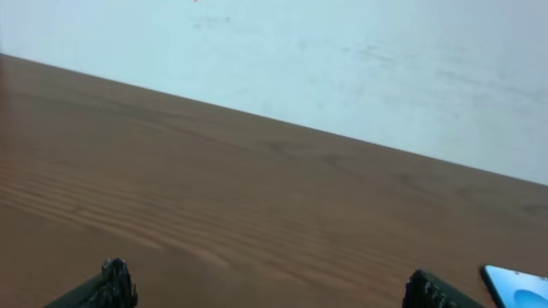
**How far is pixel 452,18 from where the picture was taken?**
about 52.1 centimeters

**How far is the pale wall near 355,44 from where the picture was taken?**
about 55.4 centimeters

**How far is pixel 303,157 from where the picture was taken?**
about 52.7 centimeters

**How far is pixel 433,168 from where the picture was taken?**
about 58.9 centimeters

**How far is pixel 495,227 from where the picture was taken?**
about 46.9 centimeters

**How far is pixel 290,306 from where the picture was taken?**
about 29.4 centimeters

